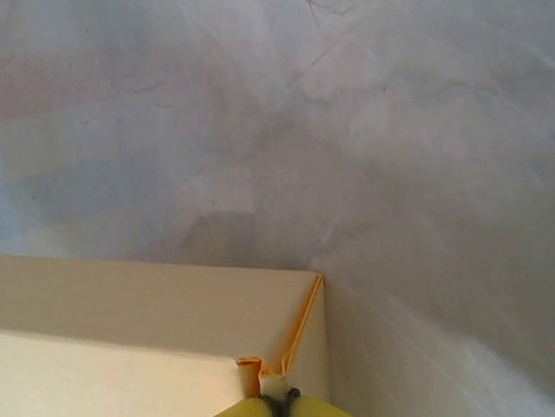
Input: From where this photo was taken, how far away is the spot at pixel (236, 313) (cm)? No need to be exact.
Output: roughly 11 centimeters
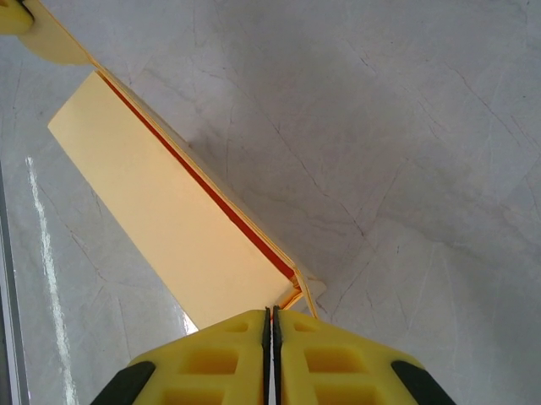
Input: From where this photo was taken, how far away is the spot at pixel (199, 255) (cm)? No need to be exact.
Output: roughly 13 centimeters
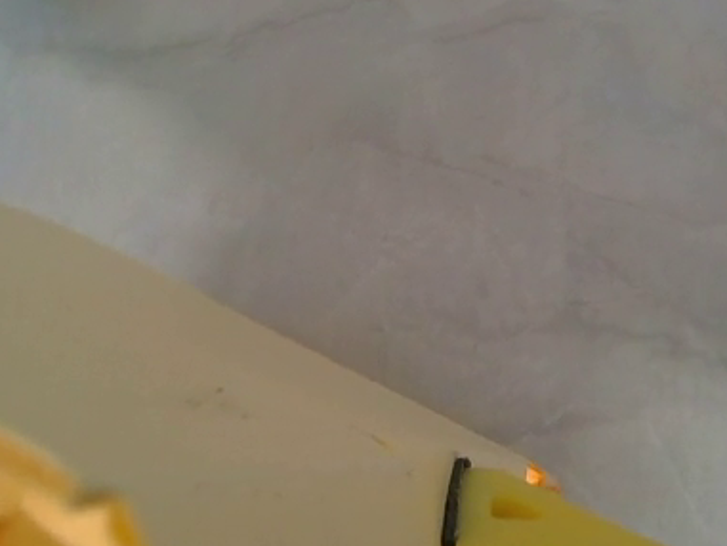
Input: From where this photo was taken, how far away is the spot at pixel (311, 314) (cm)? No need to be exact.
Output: roughly 26 centimeters
